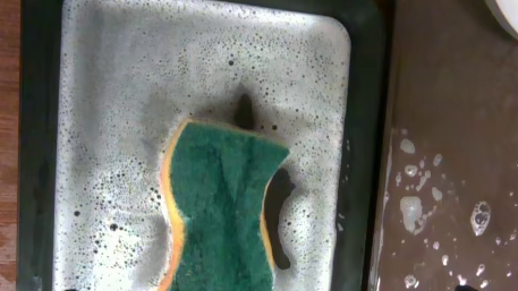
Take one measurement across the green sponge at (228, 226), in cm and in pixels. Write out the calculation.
Real size ≈ 5.8 cm
Endpoints: (169, 220), (267, 231)
Size in pixels = √((267 − 169)² + (231 − 220)²) = 99 px
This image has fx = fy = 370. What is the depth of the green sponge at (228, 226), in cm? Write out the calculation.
Depth = focal length × real size ÷ size in pixels = 370 × 5.8 ÷ 99 = 21.7 cm
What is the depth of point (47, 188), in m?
0.208
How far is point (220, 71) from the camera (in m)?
0.228
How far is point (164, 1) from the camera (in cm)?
21.8
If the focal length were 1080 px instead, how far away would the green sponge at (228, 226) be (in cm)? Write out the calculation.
Depth = focal length × real size ÷ size in pixels = 1080 × 5.8 ÷ 99 = 63.3 cm
